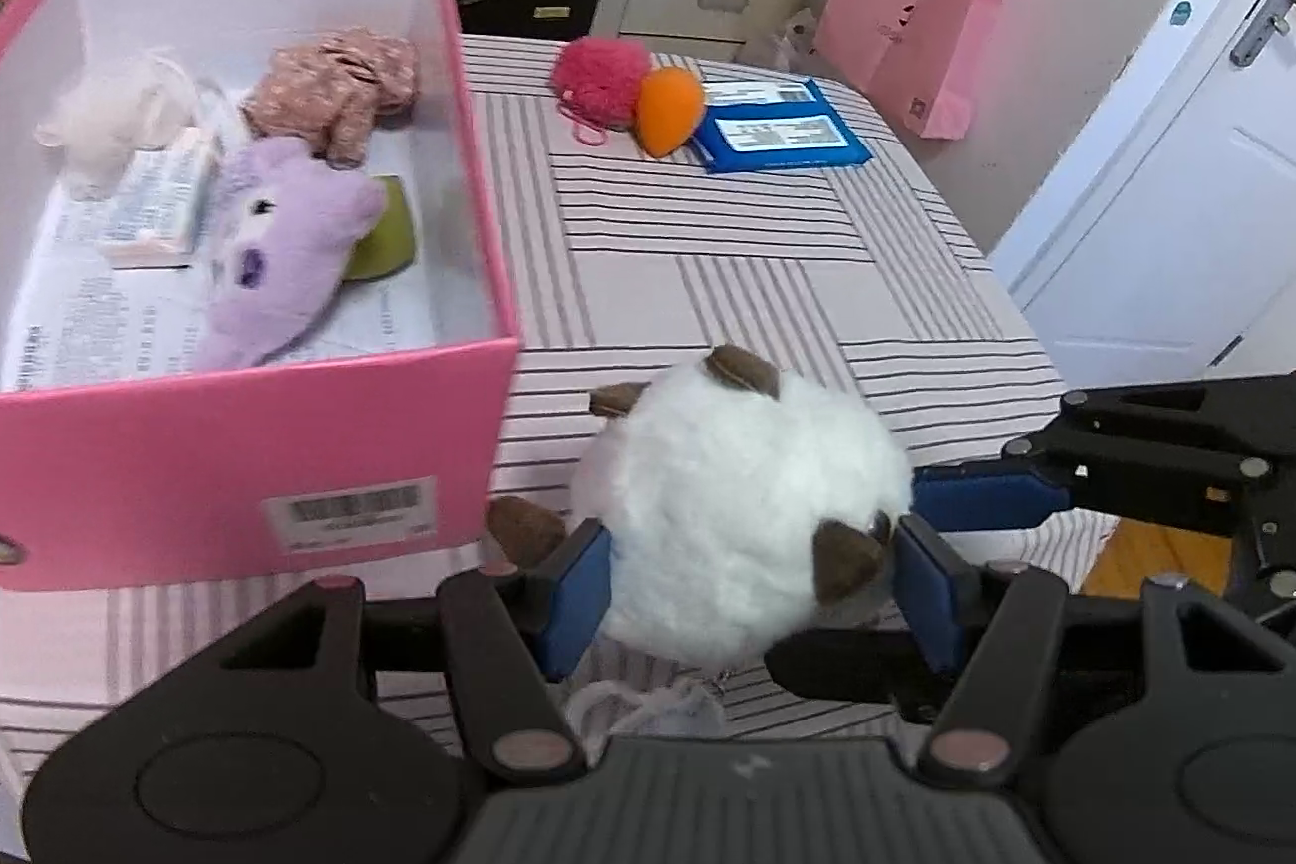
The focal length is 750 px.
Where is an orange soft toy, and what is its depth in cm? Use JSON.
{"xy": [671, 104], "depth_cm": 40.9}
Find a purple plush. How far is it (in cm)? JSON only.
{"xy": [289, 216], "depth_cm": 22.2}
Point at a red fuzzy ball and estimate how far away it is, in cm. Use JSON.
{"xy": [599, 73], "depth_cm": 40.8}
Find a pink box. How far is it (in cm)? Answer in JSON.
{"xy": [145, 477], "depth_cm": 13.7}
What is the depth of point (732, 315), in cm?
36.2
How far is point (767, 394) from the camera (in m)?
0.164
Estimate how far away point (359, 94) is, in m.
0.293
